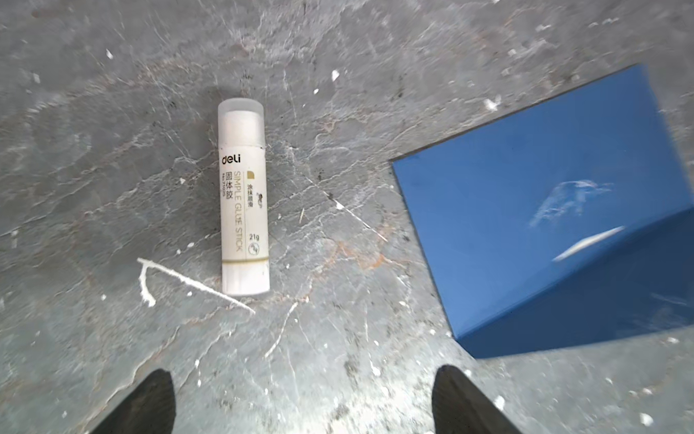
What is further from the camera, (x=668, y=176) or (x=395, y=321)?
(x=668, y=176)

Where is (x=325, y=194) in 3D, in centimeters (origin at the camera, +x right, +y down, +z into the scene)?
(-1.5, -1.4, 21.0)

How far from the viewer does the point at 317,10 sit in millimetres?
214

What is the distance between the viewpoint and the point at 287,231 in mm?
203

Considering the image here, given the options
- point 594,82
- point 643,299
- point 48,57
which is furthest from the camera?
point 594,82

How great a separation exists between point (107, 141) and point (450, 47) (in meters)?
0.226

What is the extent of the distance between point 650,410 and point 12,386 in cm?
39.2

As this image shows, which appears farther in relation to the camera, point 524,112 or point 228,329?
point 524,112

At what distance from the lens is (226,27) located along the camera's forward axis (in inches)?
7.75

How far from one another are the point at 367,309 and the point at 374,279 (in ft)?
0.055

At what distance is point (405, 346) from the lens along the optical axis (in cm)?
22.1

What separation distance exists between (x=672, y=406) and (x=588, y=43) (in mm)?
248

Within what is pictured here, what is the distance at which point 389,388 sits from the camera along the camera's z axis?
217mm

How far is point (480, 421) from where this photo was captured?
77mm

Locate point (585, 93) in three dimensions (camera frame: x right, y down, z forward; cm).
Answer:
(17.2, -8.6, 27.2)

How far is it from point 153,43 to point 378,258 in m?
0.180

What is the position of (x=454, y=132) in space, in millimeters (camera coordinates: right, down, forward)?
(70, -54, 239)

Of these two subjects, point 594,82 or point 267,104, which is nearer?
point 267,104

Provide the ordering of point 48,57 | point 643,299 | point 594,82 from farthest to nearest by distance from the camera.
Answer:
point 594,82
point 643,299
point 48,57

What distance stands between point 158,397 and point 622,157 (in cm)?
32.4

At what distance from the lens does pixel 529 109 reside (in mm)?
256

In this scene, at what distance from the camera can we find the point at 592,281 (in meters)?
0.254

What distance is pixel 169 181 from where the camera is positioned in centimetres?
18.4
